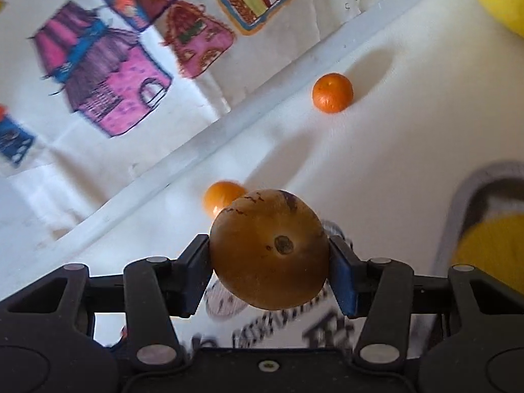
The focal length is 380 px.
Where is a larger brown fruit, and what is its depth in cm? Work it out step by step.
Location: (268, 240)
Edges: (209, 249), (328, 249)
Apparent span = 328 - 209 = 119 px
True span ≈ 4.2 cm
Distance from the camera = focal length × true span / apparent span = 380 × 4.2 / 119 = 13.4 cm
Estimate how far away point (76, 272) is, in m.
0.082
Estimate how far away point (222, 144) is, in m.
0.346
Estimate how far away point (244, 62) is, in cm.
30.0
